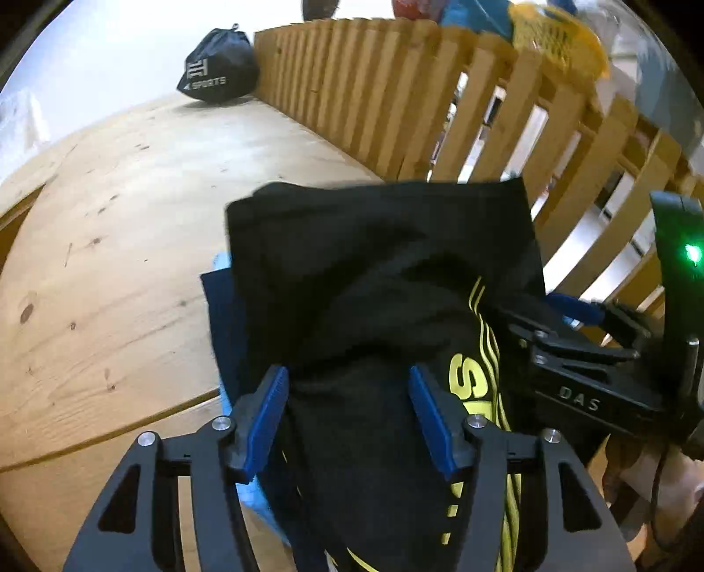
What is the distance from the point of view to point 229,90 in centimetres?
57.7

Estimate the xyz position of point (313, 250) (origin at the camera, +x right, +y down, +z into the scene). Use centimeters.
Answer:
(-1.6, -2.3, 12.9)

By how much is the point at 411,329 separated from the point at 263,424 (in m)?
0.081

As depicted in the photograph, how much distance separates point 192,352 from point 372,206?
17.4 centimetres

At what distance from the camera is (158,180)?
1.064ft

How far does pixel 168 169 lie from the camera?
34.6 cm

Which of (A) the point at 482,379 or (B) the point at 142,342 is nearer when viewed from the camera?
(A) the point at 482,379

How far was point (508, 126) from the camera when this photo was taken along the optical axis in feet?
0.710

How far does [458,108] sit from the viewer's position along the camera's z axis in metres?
0.257

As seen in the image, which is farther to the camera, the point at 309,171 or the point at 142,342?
the point at 309,171

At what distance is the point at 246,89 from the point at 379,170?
587 millimetres

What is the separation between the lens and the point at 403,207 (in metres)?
0.139

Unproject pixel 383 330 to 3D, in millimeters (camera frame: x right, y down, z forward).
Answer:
(17, 16, 128)

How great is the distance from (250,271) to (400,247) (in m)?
0.078

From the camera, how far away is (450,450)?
6.4 centimetres

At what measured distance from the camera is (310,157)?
425 mm

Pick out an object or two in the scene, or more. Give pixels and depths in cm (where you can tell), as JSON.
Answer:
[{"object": "slatted wooden railing", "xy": [396, 101], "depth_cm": 33.3}, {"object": "pale wooden table", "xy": [110, 229]}, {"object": "dark blue garment", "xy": [219, 317]}]

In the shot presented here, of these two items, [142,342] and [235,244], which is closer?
[235,244]
